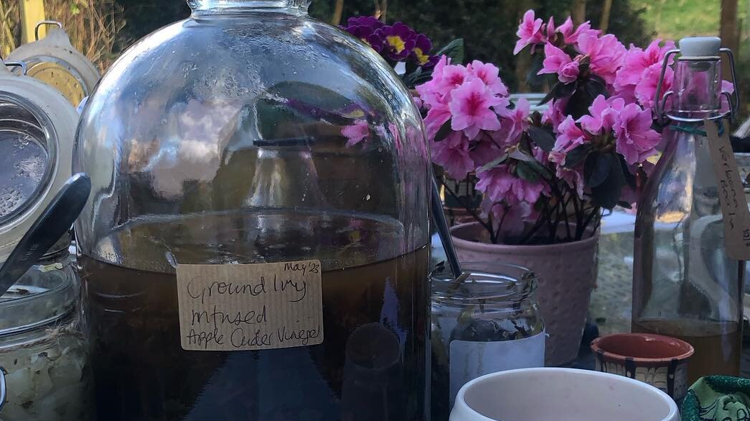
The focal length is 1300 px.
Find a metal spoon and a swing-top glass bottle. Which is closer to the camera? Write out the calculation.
Metal spoon: at (32, 246), depth ≈ 57.2 cm
Swing-top glass bottle: at (689, 217), depth ≈ 81.0 cm
Depths: 57.2 < 81.0
Answer: metal spoon
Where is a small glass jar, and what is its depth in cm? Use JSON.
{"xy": [479, 330], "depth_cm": 69.9}
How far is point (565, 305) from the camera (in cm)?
83.8
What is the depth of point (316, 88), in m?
0.616
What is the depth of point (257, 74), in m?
0.608
